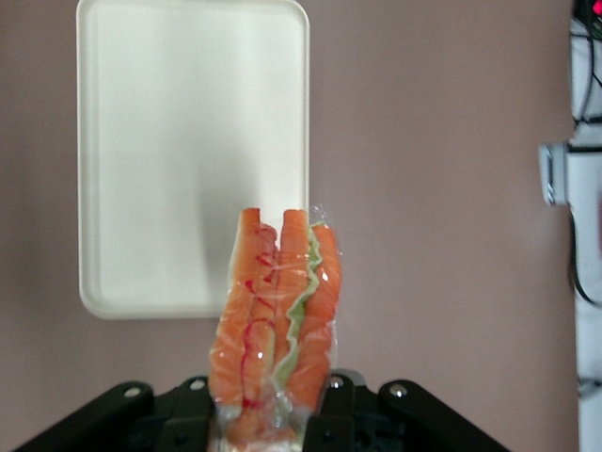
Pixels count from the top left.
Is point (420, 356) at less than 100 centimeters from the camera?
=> Yes.
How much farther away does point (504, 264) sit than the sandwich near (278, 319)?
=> 34.9 centimeters.
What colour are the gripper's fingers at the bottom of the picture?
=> Black
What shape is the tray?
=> A rectangle with rounded corners
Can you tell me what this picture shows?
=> A gripper is holding a clear-wrapped food item that looks like a sandwich or hot dogs with red and green toppings, near an empty white tray on a brownish surface, with some equipment and cables at the right edge.
